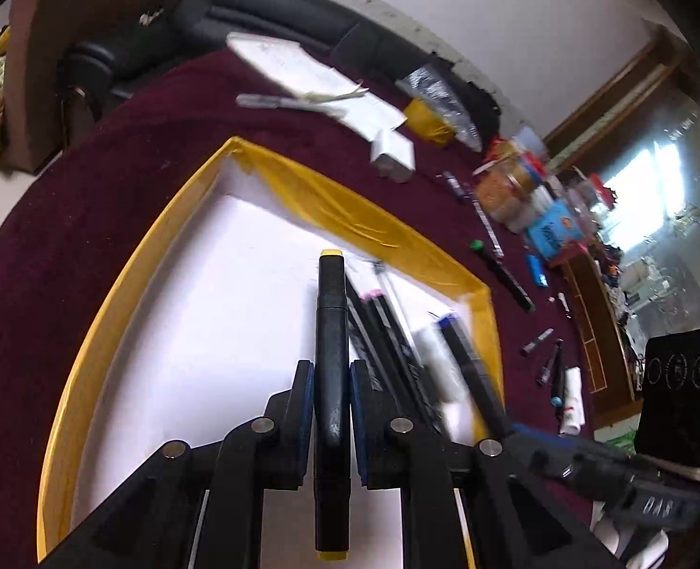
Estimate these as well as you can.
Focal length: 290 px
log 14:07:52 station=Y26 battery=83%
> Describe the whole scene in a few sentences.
A black two-fingered gripper holds a black marker with yellow ends above a white-bottomed box with a yellow rim, which has more markers and pens inside. The box sits on a dark maroon cloth, with other pens, jars and small items scattered around it. A black sofa is behind it and a bright window is off to the right.
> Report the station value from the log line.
Y26
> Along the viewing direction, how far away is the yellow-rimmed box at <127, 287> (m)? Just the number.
0.089
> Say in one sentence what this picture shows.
A black gripper is holding a black marker with yellow ends over a yellow-rimmed box of pens on a maroon cloth.
